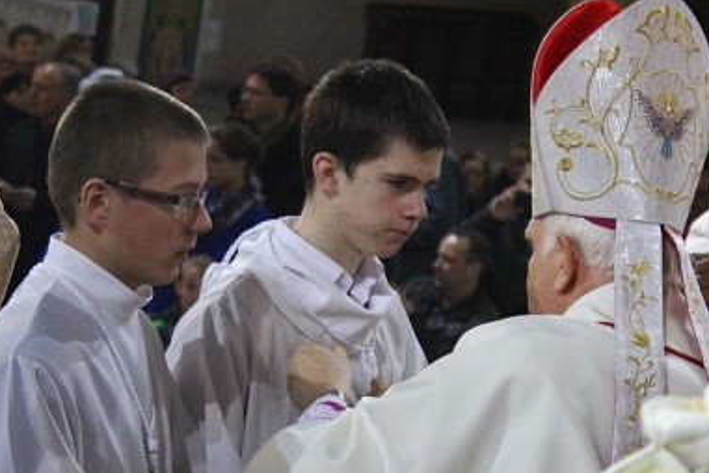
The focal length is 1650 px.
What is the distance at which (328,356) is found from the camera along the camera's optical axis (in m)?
3.37

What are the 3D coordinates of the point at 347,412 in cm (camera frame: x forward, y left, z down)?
(251, 1, 27)

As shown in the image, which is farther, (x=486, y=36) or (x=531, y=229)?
(x=486, y=36)

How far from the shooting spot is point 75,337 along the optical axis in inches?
112

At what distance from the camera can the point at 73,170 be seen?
297 centimetres

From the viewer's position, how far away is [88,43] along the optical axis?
32.7 ft

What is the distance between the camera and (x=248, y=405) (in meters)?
3.40

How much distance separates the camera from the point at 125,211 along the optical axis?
9.64ft

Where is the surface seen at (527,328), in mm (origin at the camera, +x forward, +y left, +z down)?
(2370, -249, 133)

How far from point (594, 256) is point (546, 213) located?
0.35ft

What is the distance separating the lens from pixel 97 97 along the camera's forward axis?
3.03 m

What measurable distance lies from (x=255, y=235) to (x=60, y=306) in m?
0.89

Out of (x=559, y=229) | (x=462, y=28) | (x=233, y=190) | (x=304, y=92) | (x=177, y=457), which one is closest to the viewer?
(x=559, y=229)

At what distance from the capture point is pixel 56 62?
337 inches

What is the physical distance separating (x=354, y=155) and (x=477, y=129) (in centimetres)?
916

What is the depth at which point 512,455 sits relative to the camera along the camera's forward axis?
2.29m

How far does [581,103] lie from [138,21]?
8.50 metres

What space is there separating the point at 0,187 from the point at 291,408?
4511mm

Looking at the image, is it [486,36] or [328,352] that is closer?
[328,352]

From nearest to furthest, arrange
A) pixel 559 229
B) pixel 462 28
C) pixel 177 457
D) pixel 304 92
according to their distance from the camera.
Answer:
pixel 559 229, pixel 177 457, pixel 304 92, pixel 462 28

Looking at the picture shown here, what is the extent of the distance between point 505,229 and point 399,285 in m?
0.62

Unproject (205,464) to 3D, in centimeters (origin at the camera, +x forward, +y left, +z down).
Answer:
(325, 29, 45)
